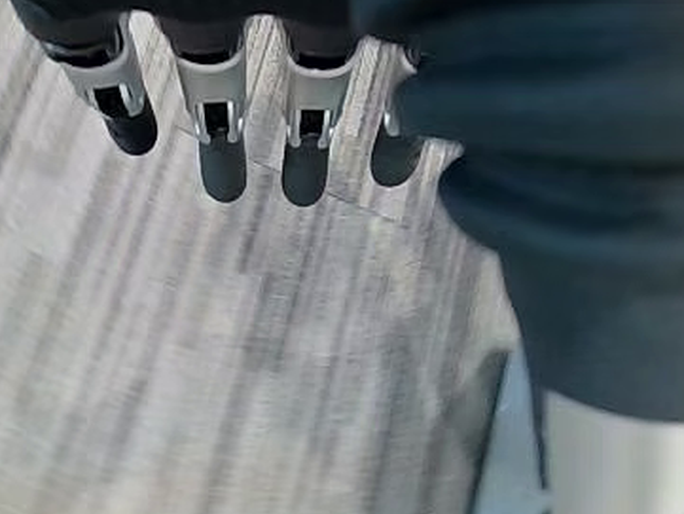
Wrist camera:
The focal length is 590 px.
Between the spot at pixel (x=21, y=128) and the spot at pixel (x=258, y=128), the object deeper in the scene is the spot at pixel (x=258, y=128).
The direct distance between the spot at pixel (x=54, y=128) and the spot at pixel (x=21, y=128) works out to 1.2 inches.
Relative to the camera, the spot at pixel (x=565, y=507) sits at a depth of 3.2 inches.
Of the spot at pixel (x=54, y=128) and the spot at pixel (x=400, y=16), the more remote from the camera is the spot at pixel (x=54, y=128).
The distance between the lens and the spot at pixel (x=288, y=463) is 24.1 inches.
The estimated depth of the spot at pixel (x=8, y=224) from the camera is 21.9 inches.
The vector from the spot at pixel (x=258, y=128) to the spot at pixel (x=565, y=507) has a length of 25.3 inches.
